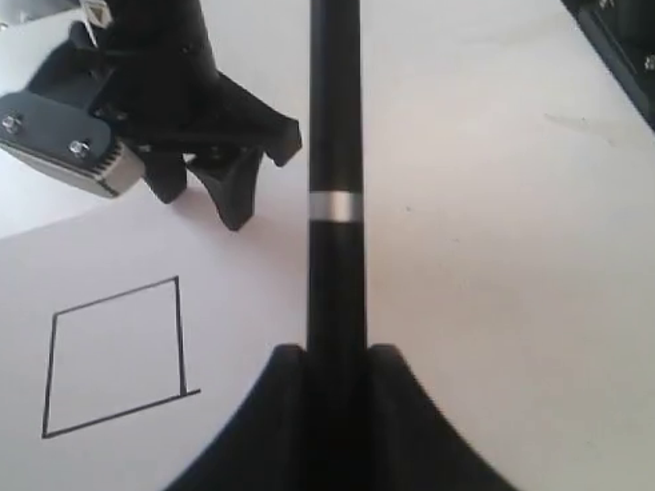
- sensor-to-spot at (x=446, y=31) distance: 49.1 cm
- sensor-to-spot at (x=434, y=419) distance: 9.1 cm
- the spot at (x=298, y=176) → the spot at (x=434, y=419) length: 35.6 cm
